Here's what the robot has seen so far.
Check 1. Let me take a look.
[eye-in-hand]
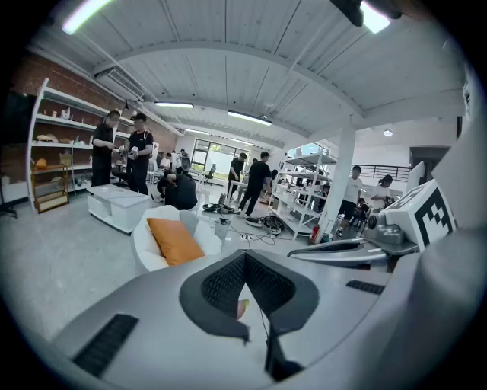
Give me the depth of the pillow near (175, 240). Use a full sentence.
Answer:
Looking through the camera, the pillow near (175, 240) is about 0.75 metres away.
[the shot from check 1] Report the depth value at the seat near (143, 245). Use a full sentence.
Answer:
The distance from the camera to the seat near (143, 245) is 0.60 metres.
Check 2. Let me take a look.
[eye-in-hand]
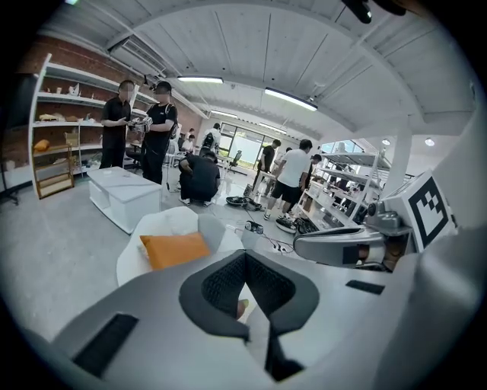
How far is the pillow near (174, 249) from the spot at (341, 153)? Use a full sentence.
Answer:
The Euclidean distance from the pillow near (174, 249) to the spot at (341, 153) measures 3.26 metres.
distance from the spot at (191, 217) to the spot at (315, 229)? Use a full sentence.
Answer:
The 3D distance between the spot at (191, 217) and the spot at (315, 229) comes to 2.33 metres.
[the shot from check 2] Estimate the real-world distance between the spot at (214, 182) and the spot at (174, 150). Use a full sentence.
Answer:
The distance of the spot at (214, 182) from the spot at (174, 150) is about 2.79 metres.
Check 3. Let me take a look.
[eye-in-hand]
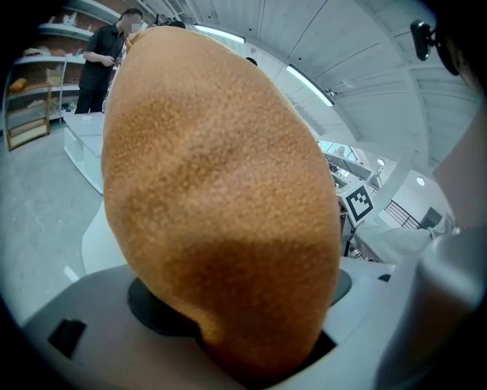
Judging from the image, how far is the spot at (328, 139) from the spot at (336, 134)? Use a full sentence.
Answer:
Going straight from the spot at (328, 139) to the spot at (336, 134) covers 0.67 metres.
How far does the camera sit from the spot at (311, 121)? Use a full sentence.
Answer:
Seen from the camera, the spot at (311, 121) lies at a depth of 3.49 metres.
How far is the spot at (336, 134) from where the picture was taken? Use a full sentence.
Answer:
Seen from the camera, the spot at (336, 134) lies at a depth of 2.97 metres.
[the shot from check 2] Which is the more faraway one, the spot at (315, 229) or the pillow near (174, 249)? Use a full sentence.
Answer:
As for the spot at (315, 229) and the pillow near (174, 249), the farther away is the spot at (315, 229).
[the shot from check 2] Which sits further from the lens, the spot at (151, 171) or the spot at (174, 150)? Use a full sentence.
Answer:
Measured from the camera, the farther of the spot at (174, 150) and the spot at (151, 171) is the spot at (174, 150).
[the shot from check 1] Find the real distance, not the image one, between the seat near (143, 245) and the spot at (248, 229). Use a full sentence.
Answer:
The actual distance between the seat near (143, 245) and the spot at (248, 229) is close to 1.81 metres.
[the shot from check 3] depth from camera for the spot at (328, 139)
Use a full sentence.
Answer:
The distance between the lens and the spot at (328, 139) is 3.61 metres.
